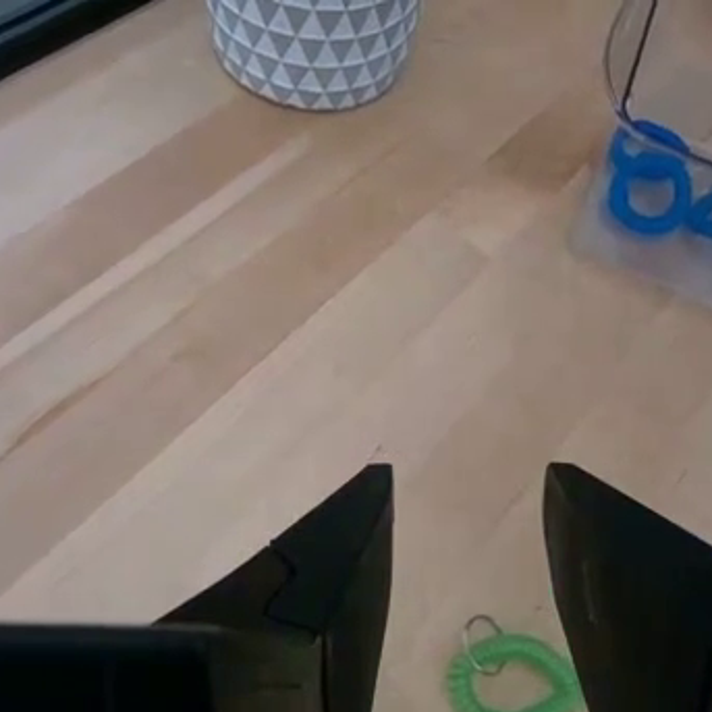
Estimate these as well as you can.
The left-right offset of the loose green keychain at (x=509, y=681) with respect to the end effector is 4.1 centimeters right.
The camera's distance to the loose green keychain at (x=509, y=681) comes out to 28.5 centimeters.
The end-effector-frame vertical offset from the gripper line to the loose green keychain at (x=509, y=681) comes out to 16.3 centimeters down.
